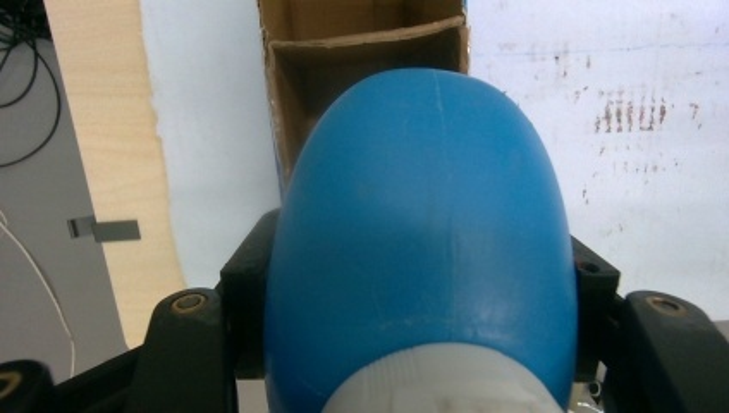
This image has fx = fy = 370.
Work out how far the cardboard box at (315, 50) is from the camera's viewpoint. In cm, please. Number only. 20.3
